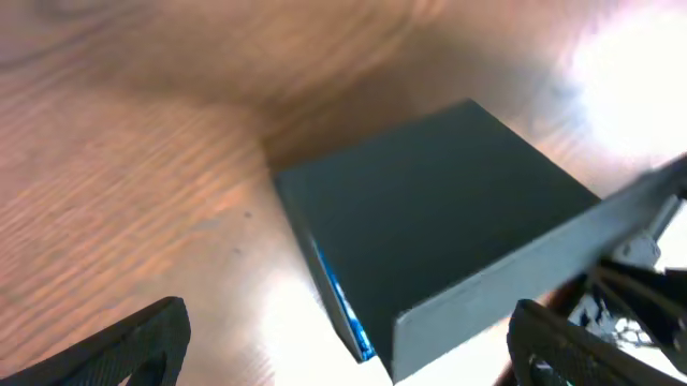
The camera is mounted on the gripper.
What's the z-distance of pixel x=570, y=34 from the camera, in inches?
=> 19.3 inches
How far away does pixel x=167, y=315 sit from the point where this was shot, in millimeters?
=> 87 millimeters
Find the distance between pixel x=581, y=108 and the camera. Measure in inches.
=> 19.3 inches
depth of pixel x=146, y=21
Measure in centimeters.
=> 34.1 centimeters
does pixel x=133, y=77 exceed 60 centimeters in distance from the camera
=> nope
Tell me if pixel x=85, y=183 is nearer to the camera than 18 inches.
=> yep
